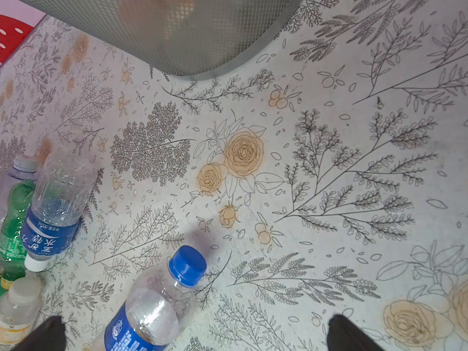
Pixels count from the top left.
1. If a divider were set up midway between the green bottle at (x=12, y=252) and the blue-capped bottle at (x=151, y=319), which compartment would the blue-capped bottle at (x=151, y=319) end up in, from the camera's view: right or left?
Right.
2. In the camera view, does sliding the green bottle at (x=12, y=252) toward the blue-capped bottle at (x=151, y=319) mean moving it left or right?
Right.
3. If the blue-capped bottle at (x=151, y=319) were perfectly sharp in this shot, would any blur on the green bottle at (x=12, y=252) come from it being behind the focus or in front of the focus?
Behind the focus.
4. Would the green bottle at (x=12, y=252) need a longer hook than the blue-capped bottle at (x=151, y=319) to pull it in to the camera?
Yes.
